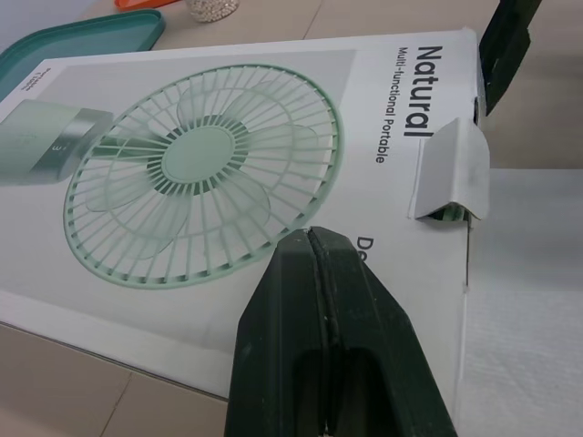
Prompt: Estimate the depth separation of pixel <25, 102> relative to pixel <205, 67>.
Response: 2.6 cm

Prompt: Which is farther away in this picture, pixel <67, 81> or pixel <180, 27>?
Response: Pixel <180, 27>

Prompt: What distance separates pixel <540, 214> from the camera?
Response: 18.4 cm

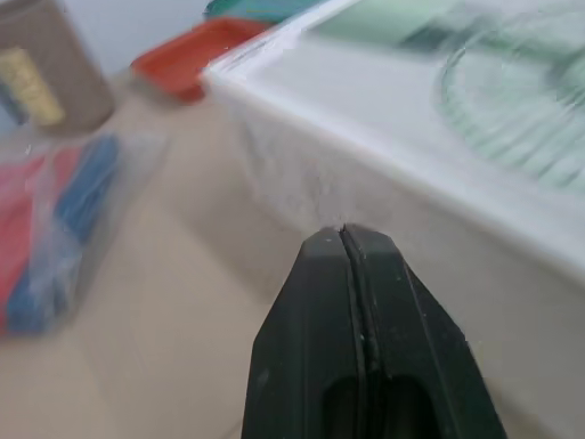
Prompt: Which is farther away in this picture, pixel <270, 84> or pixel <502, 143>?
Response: Pixel <270, 84>

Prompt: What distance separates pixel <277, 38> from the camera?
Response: 21.5 cm

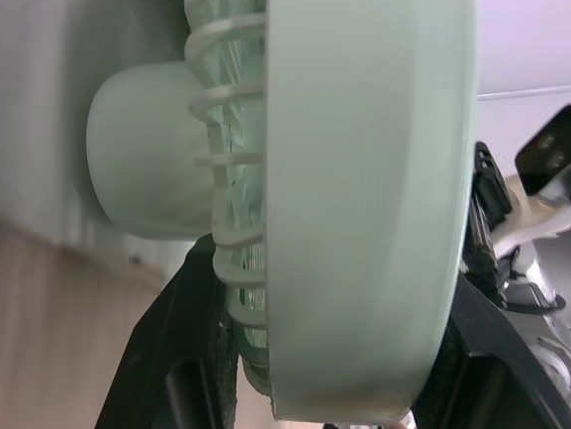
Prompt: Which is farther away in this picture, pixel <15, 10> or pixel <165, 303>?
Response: Pixel <15, 10>

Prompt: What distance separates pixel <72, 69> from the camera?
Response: 10.6 cm

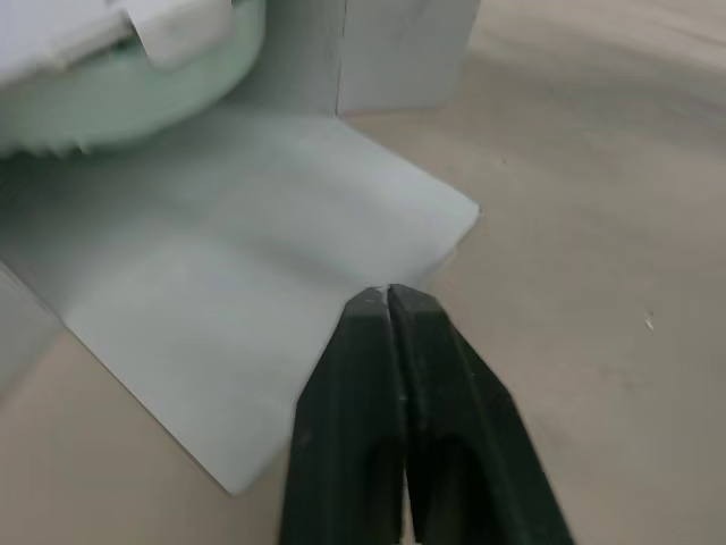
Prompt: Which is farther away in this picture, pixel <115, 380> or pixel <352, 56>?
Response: Pixel <352, 56>

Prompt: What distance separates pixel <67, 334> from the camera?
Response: 15.6 cm

